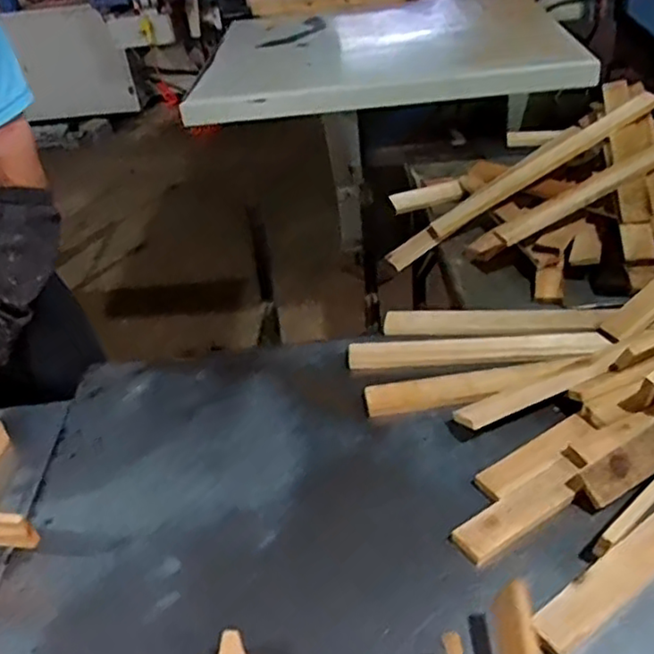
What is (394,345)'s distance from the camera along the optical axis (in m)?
1.152

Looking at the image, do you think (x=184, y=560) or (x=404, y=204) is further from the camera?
(x=404, y=204)

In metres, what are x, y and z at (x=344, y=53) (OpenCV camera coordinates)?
(0.056, -0.883, 2.175)

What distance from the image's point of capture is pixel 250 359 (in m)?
1.202

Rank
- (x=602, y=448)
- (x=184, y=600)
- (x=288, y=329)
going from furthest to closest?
(x=288, y=329) > (x=602, y=448) > (x=184, y=600)

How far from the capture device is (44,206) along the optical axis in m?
0.965

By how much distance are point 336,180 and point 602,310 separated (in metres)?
1.779

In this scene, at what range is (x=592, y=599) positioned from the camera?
2.407 ft

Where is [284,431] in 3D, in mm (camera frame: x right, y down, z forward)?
(-65, 160, 1028)

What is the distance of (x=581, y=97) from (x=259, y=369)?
4.004ft

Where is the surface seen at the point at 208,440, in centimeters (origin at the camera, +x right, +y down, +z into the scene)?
(-18.1, 17.4, 103.2)

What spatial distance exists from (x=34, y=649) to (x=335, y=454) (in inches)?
17.55

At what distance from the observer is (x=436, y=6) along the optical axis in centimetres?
231.9

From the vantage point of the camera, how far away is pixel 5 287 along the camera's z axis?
94.2 cm

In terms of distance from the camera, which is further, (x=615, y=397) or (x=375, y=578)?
(x=615, y=397)

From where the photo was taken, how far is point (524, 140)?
1.779 meters

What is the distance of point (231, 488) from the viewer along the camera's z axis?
94.1 centimetres

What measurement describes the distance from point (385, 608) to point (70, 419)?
0.603 m

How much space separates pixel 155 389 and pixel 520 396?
597mm

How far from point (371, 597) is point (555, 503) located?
0.254 meters

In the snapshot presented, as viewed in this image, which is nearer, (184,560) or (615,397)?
(184,560)

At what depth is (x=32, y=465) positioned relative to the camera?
104.5 centimetres

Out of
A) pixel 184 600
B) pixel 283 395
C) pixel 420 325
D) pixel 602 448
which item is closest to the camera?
pixel 184 600
